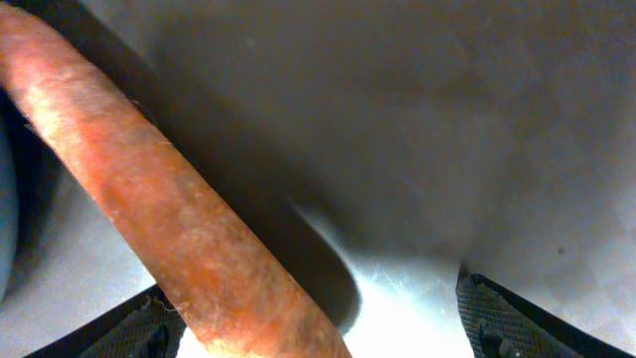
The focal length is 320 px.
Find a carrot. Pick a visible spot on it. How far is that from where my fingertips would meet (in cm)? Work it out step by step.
Where the fingertips would meet: pixel (317, 293), depth ≈ 9.5 cm
Carrot: pixel (252, 316), depth ≈ 7.1 cm
Forward = object depth − fingertip depth = 7.1 − 9.5 = -2.4 cm
Right of the fingertips ≈ -1.4 cm
Down from the fingertips ≈ -0.3 cm
Straight-line distance = √(forward² + right² + down²) = √((-2.4)² + (-1.4)² + (-0.3)²) = 2.8 cm
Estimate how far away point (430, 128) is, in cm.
8.4
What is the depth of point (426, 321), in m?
0.100
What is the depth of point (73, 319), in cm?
11.3
